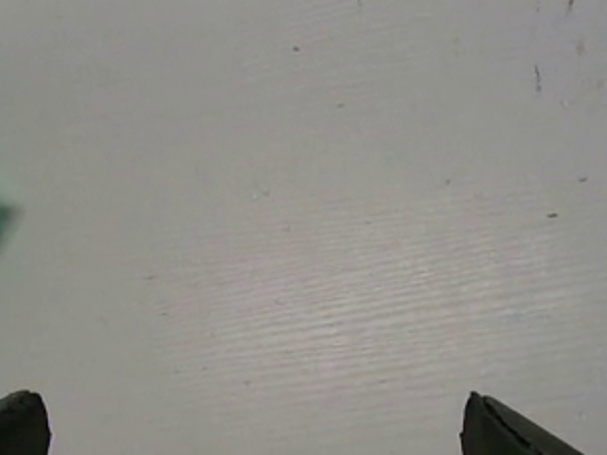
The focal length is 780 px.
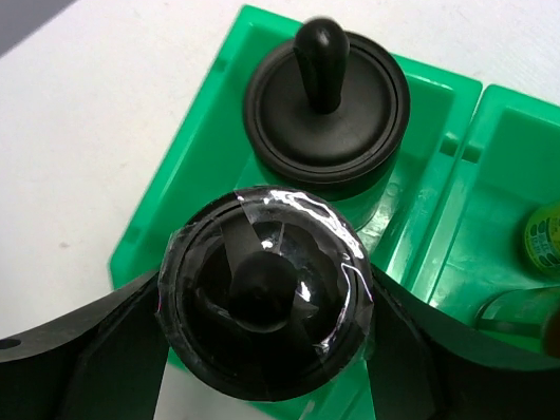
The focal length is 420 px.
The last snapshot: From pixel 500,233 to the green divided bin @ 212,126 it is 17.3 cm.
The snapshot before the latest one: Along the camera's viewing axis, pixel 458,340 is 36.3 cm out.
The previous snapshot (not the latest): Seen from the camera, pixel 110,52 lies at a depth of 45.3 cm.
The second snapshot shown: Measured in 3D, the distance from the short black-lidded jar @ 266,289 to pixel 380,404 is 5.1 cm.
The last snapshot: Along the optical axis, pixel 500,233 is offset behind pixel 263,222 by 12.2 cm.
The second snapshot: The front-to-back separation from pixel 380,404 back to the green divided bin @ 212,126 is 9.2 cm.
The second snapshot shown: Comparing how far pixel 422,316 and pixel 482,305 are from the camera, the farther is pixel 482,305.
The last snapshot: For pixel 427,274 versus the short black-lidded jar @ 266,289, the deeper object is pixel 427,274.
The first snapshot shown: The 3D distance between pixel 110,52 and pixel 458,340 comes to 25.2 cm.
